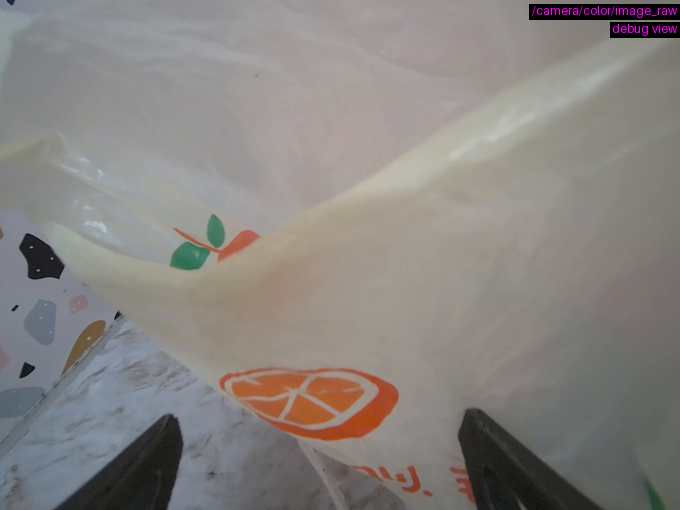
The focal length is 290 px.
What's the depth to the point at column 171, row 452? Roughly 0.079 meters.
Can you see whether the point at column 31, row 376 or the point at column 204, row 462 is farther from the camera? The point at column 31, row 376.
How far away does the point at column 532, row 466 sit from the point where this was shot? Roughly 0.067 meters.
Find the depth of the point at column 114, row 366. Roughly 0.222 meters.
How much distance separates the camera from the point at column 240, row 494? Roughly 0.160 meters.
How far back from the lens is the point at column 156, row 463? Roughly 0.072 meters.
